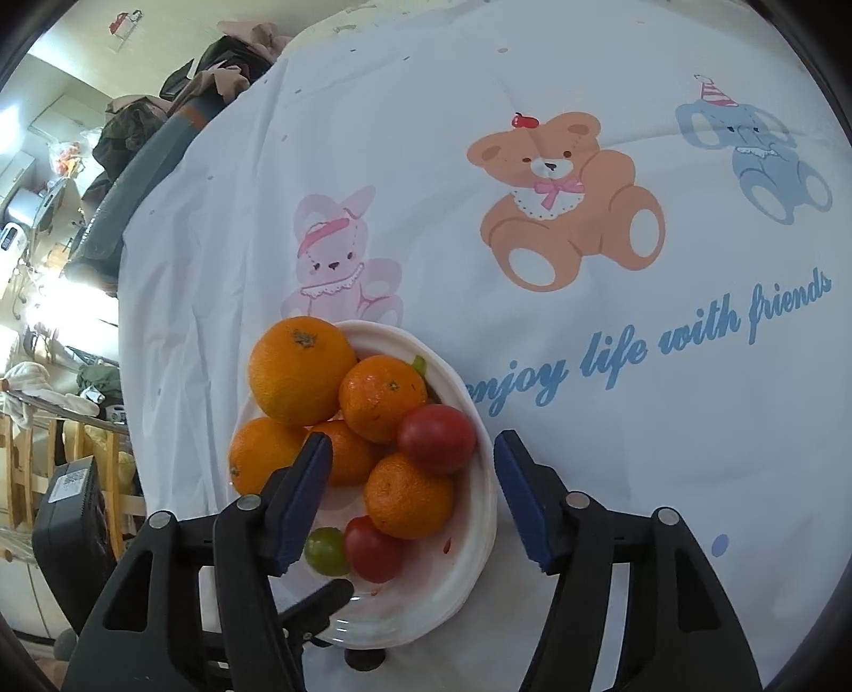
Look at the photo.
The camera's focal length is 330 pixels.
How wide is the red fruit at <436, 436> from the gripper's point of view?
3.3 cm

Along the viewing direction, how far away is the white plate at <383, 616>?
13.6 cm

